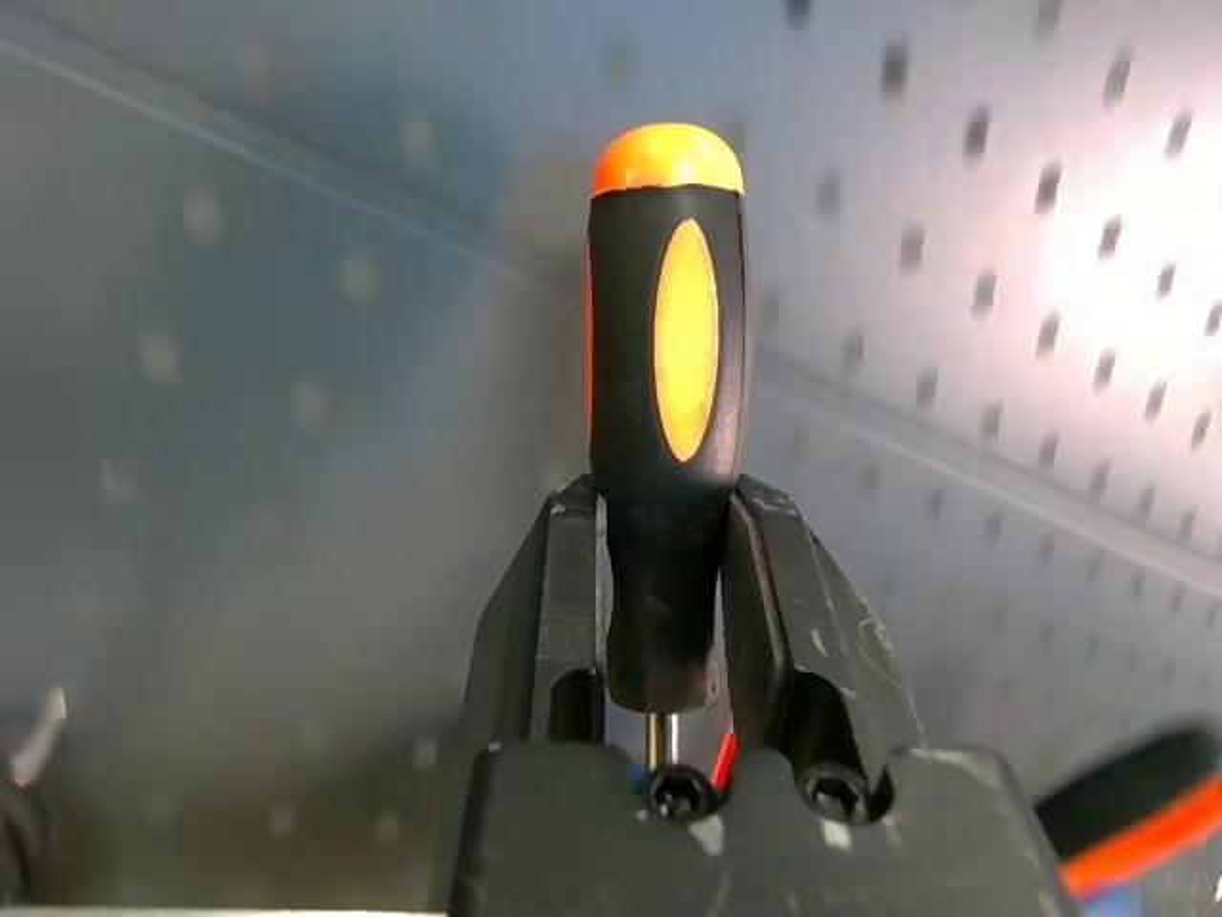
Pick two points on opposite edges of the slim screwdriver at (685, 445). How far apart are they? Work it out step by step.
Physical span ≈ 2.2 cm
Edge pixels: (591, 447), (738, 444)
Span in the image = sqrt((738 - 591)^2 + (447 - 444)^2) = 147 px
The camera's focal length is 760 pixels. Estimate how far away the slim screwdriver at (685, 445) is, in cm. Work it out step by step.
Depth = focal length * physical span / span in the image = 760 * 2.2 / 147 = 11.4 cm
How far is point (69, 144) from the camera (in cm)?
11.0
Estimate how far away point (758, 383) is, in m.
0.162
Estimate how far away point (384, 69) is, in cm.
11.8
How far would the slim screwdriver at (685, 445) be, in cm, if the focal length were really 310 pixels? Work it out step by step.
Depth = focal length * physical span / span in the image = 310 * 2.2 / 147 = 4.6 cm
